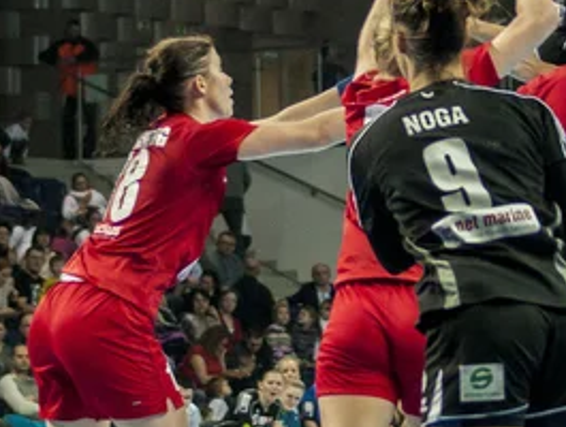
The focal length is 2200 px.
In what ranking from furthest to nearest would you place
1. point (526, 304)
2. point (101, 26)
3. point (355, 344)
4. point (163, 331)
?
point (101, 26) > point (163, 331) > point (355, 344) > point (526, 304)

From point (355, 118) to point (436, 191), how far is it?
1212 millimetres

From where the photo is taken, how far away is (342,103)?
22.4 ft

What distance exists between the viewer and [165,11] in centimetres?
3119

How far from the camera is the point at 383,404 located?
21.5 ft

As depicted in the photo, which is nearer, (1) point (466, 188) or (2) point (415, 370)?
(1) point (466, 188)

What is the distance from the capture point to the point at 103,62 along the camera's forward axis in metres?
28.4

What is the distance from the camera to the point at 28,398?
19136 millimetres

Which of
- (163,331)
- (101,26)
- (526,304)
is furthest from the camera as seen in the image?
(101,26)

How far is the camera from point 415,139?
18.1 feet

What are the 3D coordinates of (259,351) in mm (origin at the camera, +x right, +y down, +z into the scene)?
(-240, 1409, 22506)

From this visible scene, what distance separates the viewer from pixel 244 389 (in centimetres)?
2105

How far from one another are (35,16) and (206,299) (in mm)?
8939

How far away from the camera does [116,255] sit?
23.8 feet

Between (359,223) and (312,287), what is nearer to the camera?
(359,223)

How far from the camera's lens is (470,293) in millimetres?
5354

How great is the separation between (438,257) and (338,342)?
1197 millimetres

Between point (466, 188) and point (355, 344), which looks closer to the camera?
point (466, 188)

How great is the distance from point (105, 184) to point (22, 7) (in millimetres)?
4042

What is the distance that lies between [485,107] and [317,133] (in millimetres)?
1245

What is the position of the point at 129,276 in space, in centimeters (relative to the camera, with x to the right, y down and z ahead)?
(-50, 21, 723)

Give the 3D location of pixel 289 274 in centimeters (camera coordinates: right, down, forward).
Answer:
(8, 75, 2696)

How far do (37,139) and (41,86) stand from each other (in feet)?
4.34
